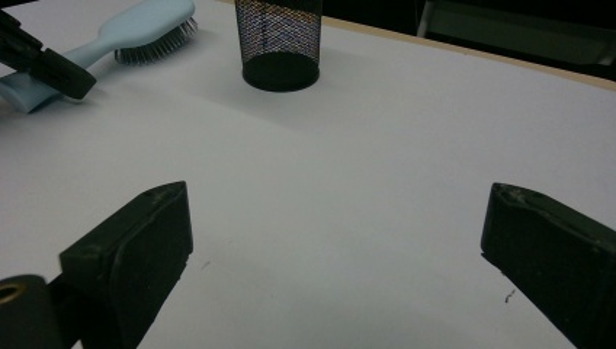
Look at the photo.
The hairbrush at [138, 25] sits 33.2 centimeters from the camera.
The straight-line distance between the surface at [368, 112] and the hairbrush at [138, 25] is 25.9 centimeters.
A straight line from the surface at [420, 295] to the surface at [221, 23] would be 43.2 centimeters long.
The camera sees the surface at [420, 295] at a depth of 16.7 centimeters.
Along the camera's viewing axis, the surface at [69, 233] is 18.7 centimeters out.
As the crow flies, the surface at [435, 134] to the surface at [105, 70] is 34.0 centimeters.
